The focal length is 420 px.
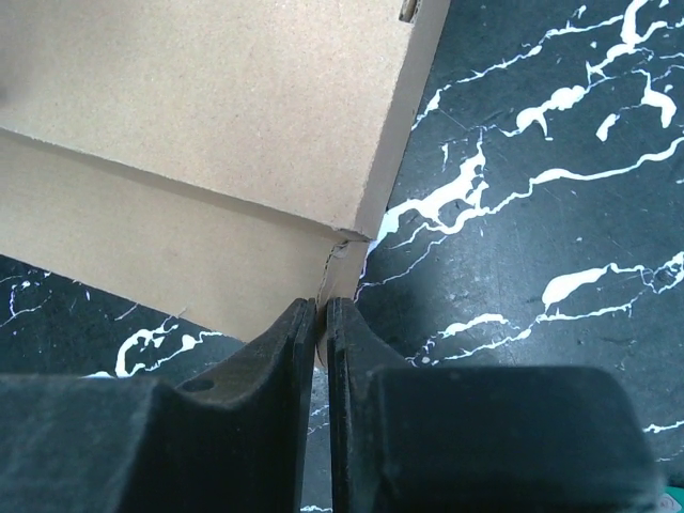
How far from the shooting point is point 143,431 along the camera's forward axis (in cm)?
3.1

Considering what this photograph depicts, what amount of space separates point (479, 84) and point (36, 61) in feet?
0.529

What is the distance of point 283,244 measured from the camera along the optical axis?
0.597 ft

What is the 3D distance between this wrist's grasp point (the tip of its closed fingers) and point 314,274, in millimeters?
32

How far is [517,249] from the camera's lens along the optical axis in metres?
0.170

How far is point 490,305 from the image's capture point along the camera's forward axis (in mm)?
172

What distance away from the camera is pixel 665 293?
0.161 meters

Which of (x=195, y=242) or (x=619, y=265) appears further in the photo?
(x=195, y=242)

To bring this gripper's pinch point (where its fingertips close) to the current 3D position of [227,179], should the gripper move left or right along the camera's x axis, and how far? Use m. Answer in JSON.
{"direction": "left", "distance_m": 0.026}

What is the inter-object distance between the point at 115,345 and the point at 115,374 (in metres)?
0.014

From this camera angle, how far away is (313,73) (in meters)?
0.119

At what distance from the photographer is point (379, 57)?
0.116 metres

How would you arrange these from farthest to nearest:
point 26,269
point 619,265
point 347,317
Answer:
point 26,269
point 619,265
point 347,317

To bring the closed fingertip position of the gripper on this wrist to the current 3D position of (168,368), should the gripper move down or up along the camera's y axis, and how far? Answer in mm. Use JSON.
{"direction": "down", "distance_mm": 34}

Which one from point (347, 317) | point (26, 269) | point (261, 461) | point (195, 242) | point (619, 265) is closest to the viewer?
point (261, 461)

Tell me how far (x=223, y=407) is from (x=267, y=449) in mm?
24

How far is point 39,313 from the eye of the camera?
208 mm

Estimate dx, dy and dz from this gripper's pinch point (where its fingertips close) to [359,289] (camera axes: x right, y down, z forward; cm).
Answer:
(1.5, -0.5, 3.1)

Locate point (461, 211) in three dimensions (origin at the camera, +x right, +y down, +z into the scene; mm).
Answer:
(49, -20, 174)

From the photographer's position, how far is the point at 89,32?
134mm

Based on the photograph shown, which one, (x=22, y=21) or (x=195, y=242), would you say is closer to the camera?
(x=22, y=21)

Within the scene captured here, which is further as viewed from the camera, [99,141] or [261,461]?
[99,141]

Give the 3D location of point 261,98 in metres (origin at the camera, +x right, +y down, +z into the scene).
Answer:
(-0.024, -0.047, 0.122)

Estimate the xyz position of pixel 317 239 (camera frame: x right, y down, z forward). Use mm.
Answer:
(-11, -9, 178)

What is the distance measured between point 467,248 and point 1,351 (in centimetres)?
23.4

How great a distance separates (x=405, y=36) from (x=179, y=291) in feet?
0.466

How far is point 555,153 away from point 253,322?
14.4 cm
